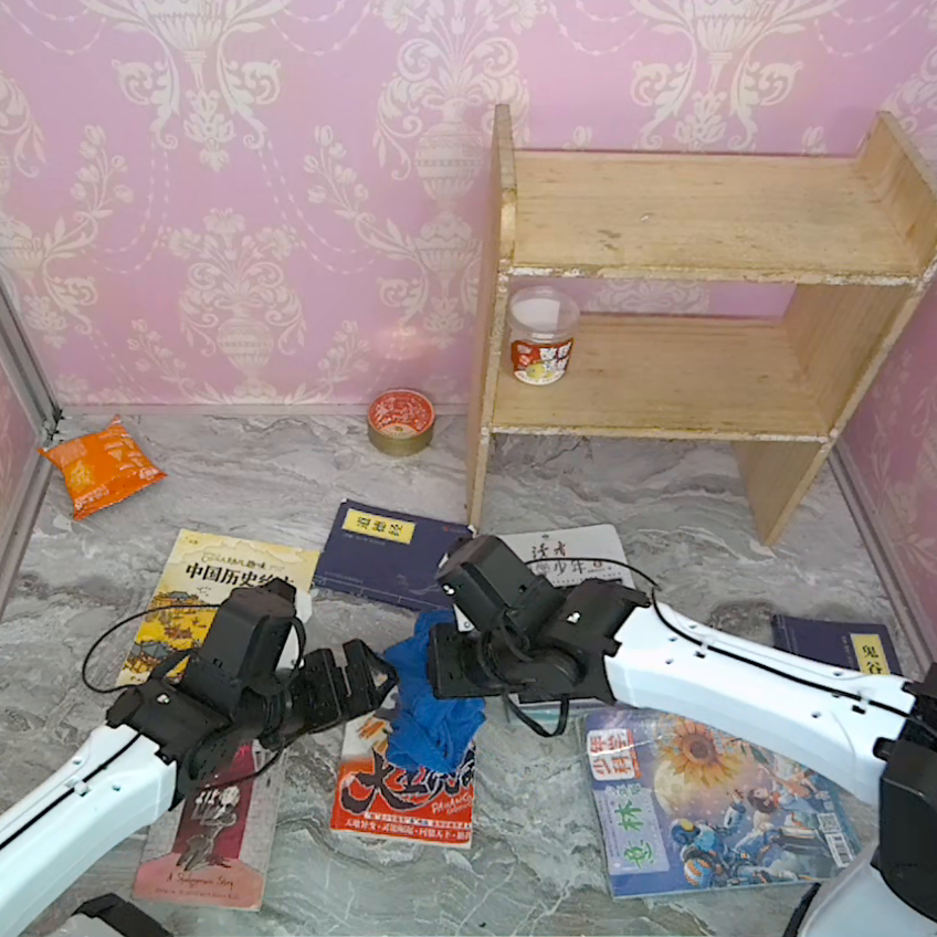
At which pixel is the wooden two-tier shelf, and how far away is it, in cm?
(852, 238), 78.8 cm
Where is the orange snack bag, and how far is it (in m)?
(102, 471), 1.112 m
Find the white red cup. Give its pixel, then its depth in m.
(544, 322), 0.945 m
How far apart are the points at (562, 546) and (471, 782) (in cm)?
34.4
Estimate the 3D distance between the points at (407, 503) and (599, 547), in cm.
26.2
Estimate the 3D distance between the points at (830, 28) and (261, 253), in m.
0.684
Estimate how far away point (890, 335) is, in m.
0.806
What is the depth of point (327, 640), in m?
0.991
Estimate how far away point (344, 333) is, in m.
1.172
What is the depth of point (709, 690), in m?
0.529
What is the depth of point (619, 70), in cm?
88.9
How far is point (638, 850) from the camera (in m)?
0.819
